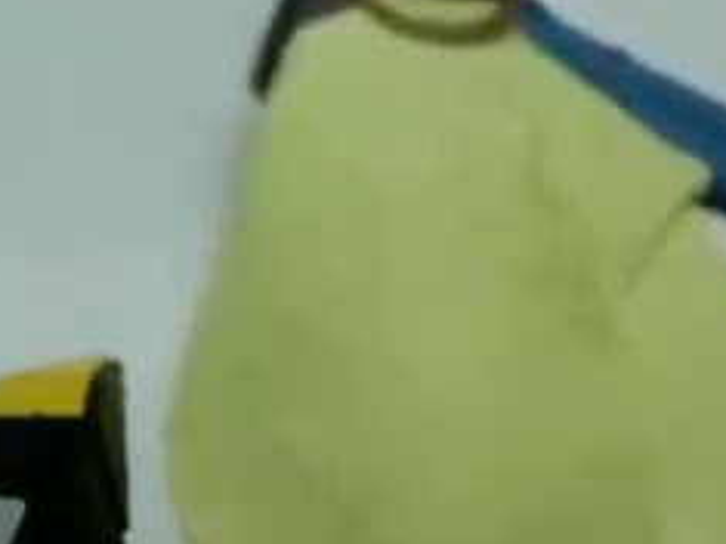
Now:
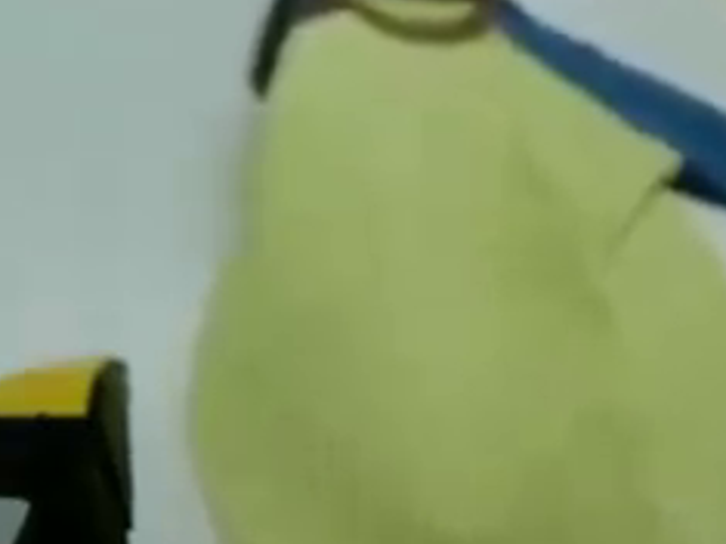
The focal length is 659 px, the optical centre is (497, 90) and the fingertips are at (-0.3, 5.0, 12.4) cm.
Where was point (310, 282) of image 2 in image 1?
[303, 301]
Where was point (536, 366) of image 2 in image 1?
[541, 394]
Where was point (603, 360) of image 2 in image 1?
[616, 382]
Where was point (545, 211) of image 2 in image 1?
[557, 223]
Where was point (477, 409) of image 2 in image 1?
[476, 438]
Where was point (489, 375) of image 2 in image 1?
[491, 402]
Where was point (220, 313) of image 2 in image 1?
[212, 317]
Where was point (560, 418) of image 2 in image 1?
[567, 443]
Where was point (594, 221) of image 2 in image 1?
[613, 237]
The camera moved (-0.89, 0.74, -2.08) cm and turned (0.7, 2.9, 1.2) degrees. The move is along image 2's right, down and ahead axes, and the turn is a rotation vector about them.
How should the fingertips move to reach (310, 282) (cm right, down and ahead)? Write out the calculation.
Match in image 1: (303, 301)
Lens distortion: large, but it mostly cancels out here
Corrected for the turn = (303, 301) rotated by (-0.7, -2.9, -1.2) degrees = (270, 318)
Parallax in x = 270 - 310 = -40 px
Pixels from centre = 270 - 497 = -227 px
Depth = (focal length * move right - pixels from centre * move ahead) / parallax = (659 * (-0.89) - (-227) * (-2.08)) / (-40) = (-586.51 - 472.16) / (-40) = -1058.67 / (-40) = 26.5 cm
Right of the camera: about -8.0 cm
Down from the camera: about 8.2 cm
Offset = (right, down, depth) - fingertips = (-8.0, 8.2, 26.5) - (-0.3, 5.0, 12.4) = (-7.7, 3.2, 14.1) cm
Between the fingers? no
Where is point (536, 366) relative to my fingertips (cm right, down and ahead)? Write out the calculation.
Match in image 1: (541, 394)
Lens distortion: too large to triangulate
Depth by eye: about 28.9 cm
Right of the camera: about 1.8 cm
Down from the camera: about 12.9 cm
Offset = (right, down, depth) - fingertips = (1.8, 12.9, 28.9) - (-0.3, 5.0, 12.4) = (2.1, 7.9, 16.5) cm
Between the fingers? no
